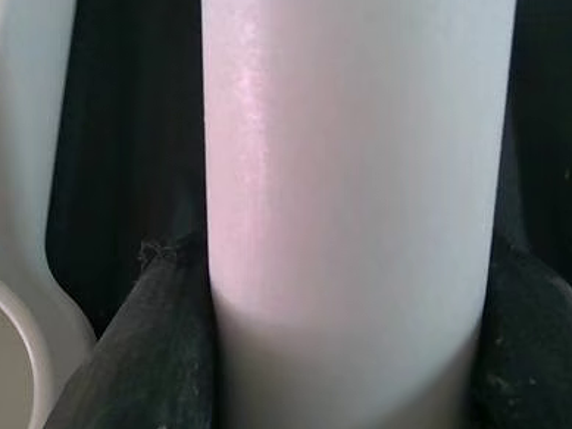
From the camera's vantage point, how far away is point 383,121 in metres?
0.061

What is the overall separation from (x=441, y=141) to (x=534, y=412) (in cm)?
2.9

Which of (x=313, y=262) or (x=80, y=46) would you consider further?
(x=80, y=46)

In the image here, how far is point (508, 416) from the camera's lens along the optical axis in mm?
63

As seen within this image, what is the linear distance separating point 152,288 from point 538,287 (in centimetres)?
4.7

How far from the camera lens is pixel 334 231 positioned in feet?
0.208

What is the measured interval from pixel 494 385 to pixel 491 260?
1.8 cm

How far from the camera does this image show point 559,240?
109mm

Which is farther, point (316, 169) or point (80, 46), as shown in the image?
point (80, 46)

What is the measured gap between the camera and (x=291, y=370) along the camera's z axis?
6.8cm

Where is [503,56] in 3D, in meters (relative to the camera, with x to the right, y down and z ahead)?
(0.025, -0.018, 0.068)

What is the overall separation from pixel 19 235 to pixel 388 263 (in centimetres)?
7.5

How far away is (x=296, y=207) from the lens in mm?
64

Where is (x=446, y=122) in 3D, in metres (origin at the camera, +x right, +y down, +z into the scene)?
(0.017, -0.010, 0.063)

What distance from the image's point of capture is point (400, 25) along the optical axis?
60mm

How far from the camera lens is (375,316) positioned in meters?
0.065

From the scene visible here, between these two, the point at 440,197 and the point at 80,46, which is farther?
the point at 80,46

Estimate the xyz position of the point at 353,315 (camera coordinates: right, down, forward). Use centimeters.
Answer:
(0.7, 1.1, 6.5)

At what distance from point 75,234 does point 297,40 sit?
73 millimetres

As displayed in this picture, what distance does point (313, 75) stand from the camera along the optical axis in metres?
0.061
